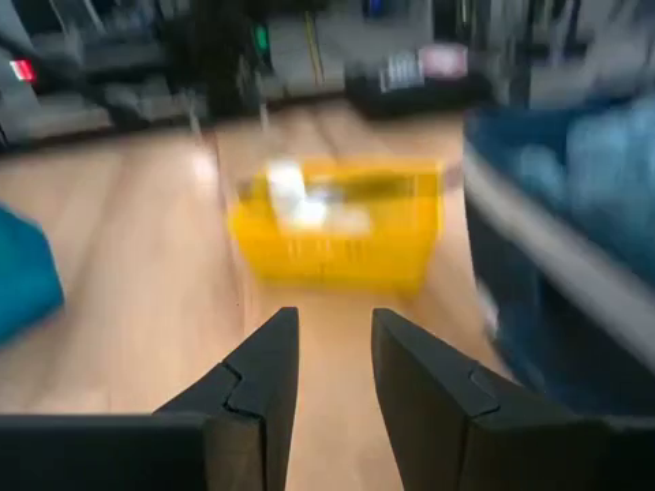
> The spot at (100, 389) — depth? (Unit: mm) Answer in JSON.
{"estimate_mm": 271}
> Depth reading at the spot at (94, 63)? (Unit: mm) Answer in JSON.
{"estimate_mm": 894}
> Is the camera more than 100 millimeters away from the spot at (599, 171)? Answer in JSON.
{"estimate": true}
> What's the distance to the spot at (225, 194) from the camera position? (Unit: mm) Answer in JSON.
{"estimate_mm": 487}
